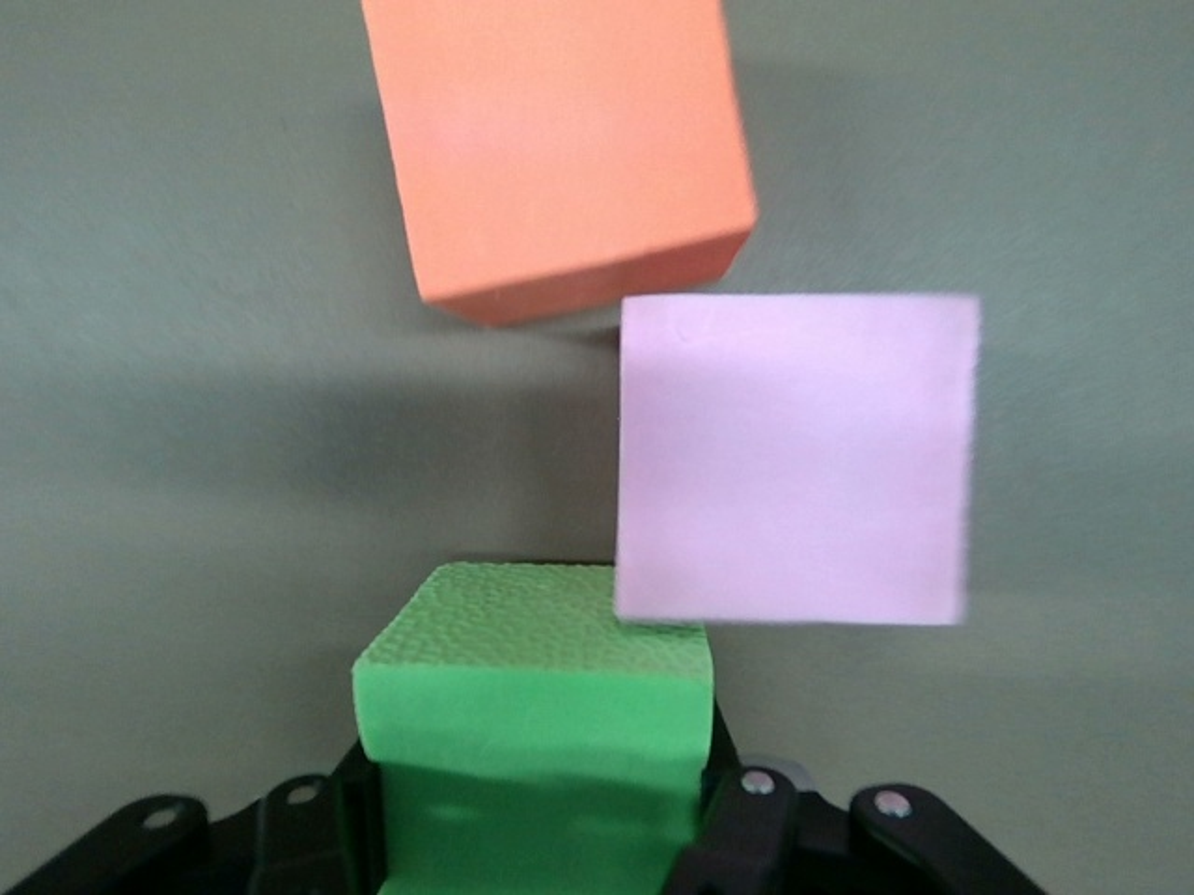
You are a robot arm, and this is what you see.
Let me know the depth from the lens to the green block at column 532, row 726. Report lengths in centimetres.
Measured from the camera, the green block at column 532, row 726 is 12.4 centimetres away.
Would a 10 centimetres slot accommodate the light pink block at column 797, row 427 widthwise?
yes
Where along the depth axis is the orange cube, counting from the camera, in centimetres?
The depth at the orange cube is 12.5 centimetres.
